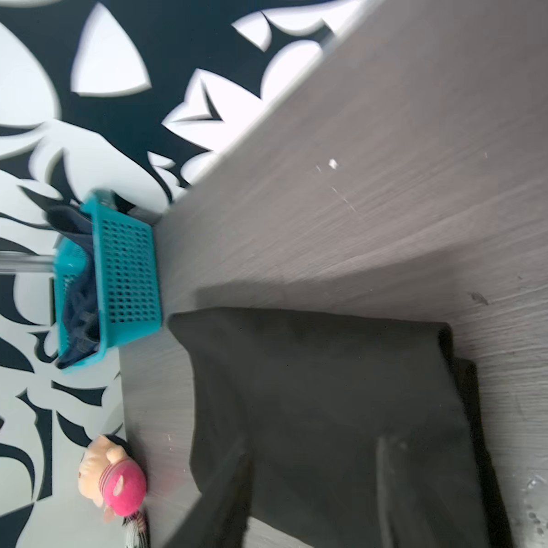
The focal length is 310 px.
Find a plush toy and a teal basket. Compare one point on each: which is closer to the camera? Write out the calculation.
Plush toy: at (110, 472), depth ≈ 59.2 cm
Teal basket: at (128, 292), depth ≈ 52.4 cm
Comparison: 52.4 < 59.2
Closer to the camera: teal basket
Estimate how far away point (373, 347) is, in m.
0.216
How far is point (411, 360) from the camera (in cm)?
19.8
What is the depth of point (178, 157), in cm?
48.7
